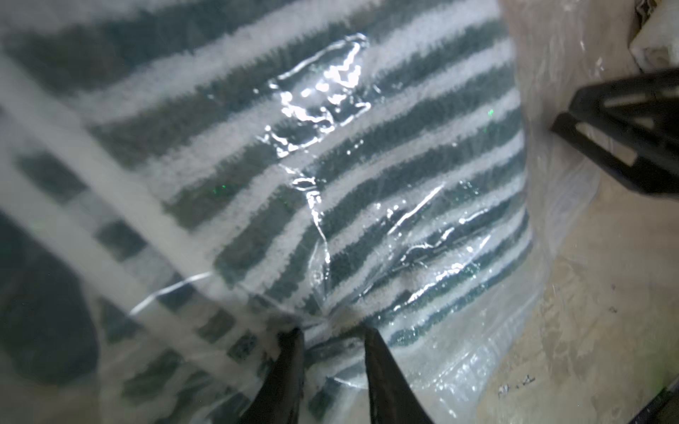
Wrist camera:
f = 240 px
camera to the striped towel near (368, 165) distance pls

7.4 centimeters

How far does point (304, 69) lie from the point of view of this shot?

6.1 centimeters

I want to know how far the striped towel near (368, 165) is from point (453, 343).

13.7 centimeters

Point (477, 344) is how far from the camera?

16.0 centimeters

